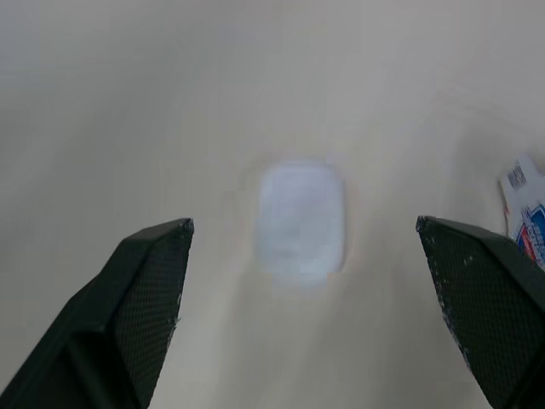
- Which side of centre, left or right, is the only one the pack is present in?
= right
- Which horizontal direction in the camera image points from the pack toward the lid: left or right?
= left
